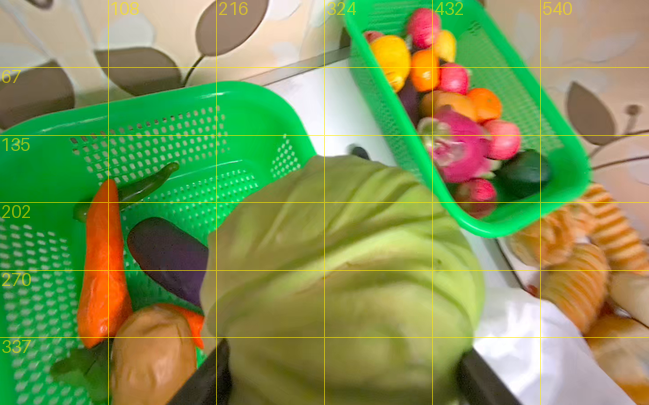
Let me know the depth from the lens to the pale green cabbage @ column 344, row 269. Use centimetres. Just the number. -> 7.8
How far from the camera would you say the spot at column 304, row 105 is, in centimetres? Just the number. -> 44.3
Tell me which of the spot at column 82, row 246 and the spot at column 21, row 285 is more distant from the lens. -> spot at column 82, row 246
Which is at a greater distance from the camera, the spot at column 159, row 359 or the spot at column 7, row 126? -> spot at column 7, row 126
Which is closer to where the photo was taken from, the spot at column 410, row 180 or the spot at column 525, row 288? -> spot at column 410, row 180
